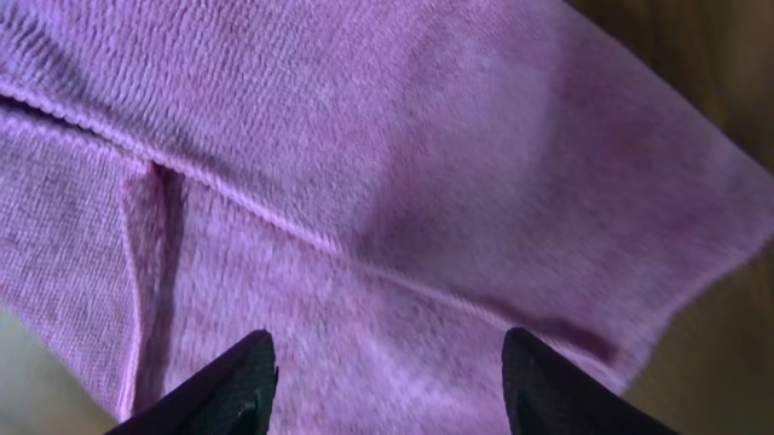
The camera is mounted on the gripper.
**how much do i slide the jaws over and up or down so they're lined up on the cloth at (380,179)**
0.001 m left, then 0.027 m up.

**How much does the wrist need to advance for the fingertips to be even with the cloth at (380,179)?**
Roughly 0.054 m.

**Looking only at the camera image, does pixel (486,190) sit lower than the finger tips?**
No.

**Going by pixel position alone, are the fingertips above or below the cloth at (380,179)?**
Below.

